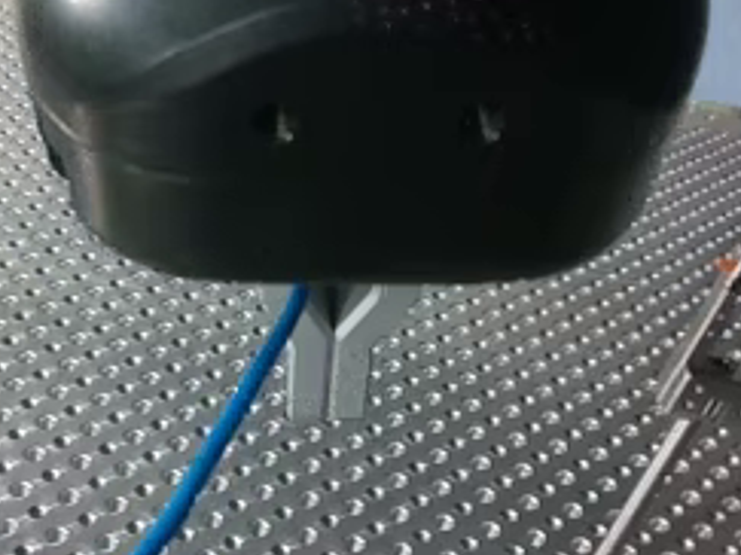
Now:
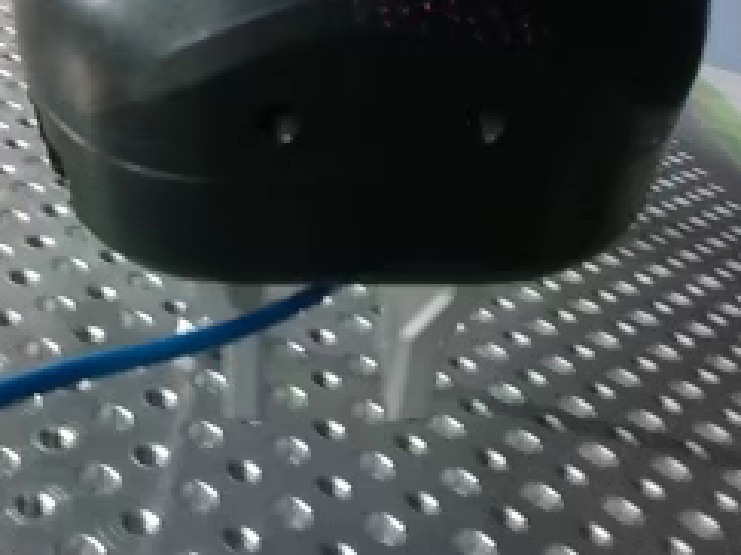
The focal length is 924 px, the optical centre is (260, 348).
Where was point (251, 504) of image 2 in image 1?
out of view
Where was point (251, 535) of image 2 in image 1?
out of view
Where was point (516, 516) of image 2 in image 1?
out of view
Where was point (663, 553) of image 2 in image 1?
out of view
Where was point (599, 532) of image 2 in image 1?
out of view
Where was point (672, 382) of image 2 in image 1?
out of view
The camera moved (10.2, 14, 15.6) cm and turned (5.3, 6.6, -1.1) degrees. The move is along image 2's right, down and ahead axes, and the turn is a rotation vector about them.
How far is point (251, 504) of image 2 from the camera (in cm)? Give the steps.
In image 1: out of view, so can't triangulate
Depth: about 18.9 cm
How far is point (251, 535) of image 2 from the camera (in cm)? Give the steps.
In image 1: out of view, so can't triangulate
Depth: about 18.2 cm
